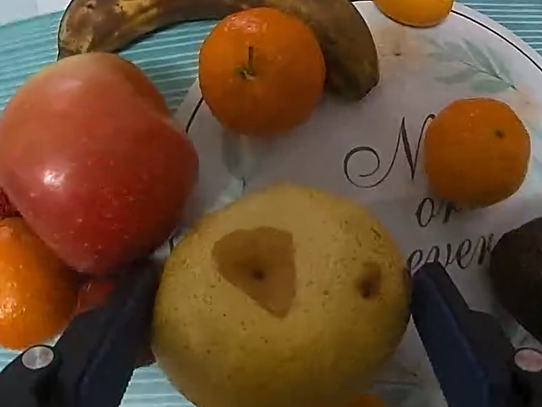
Compared with the left side of the image, does the right side show more or less of the red apple?
Less.
If I push the red apple from its left side, will it move away from the centre or toward the centre of the photo?
Toward the centre.
